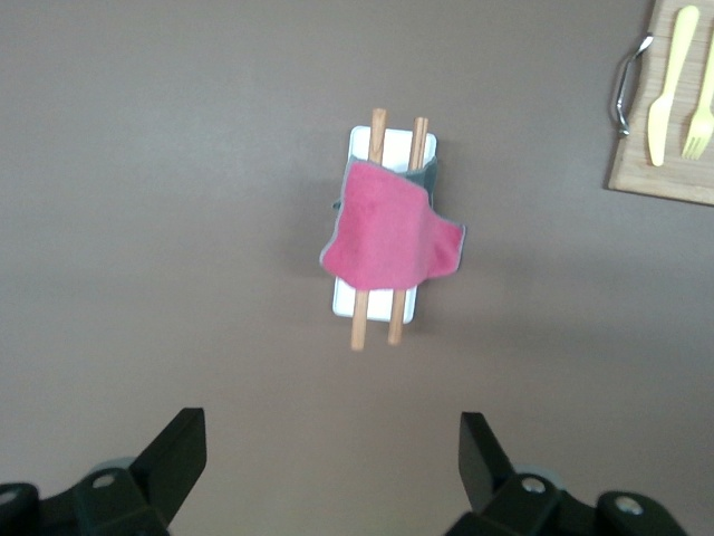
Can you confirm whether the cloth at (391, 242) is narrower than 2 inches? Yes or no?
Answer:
No
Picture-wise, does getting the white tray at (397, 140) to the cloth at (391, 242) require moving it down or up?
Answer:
Down
